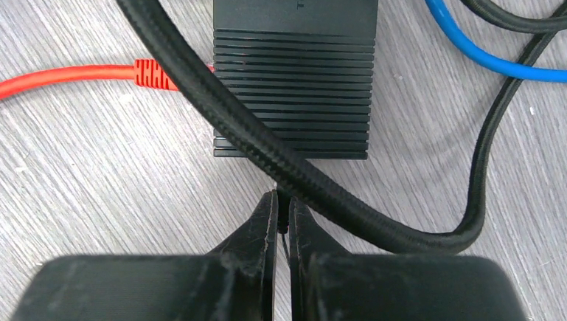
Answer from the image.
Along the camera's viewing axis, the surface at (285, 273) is 121 millimetres out.
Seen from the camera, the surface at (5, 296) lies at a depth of 166 millimetres.
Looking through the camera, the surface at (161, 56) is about 60 millimetres away.
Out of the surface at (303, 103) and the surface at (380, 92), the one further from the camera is the surface at (380, 92).
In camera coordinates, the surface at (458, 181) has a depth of 171 millimetres.
